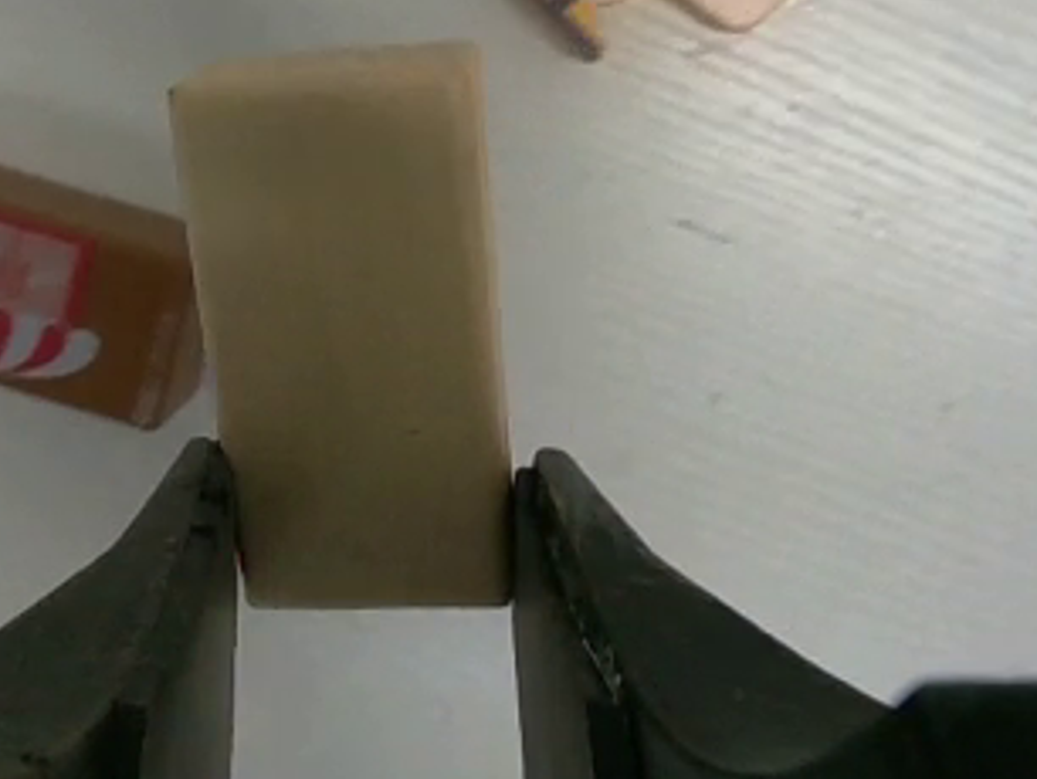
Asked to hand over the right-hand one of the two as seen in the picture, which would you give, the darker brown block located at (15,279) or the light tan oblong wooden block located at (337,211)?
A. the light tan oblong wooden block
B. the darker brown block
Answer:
A.
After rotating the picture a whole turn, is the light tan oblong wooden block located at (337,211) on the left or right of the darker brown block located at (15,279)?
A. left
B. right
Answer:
B.
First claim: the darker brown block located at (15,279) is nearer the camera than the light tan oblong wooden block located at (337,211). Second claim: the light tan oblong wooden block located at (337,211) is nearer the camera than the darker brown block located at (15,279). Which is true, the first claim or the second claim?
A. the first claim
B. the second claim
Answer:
B.
